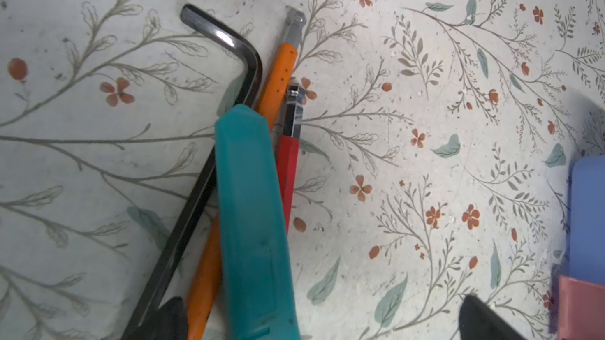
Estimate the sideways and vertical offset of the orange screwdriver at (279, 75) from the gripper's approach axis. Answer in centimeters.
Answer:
2.0 to the left, then 5.8 up
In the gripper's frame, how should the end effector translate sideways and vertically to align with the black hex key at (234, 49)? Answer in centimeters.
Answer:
4.3 to the left, then 6.9 up
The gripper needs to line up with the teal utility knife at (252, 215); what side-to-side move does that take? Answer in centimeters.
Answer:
2.8 to the left
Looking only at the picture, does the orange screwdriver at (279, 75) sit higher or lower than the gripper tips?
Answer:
higher
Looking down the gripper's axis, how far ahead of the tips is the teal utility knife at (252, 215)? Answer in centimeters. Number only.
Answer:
3.3
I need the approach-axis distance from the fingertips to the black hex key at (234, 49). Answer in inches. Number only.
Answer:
3.4
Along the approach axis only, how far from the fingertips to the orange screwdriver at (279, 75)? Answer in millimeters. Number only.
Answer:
83
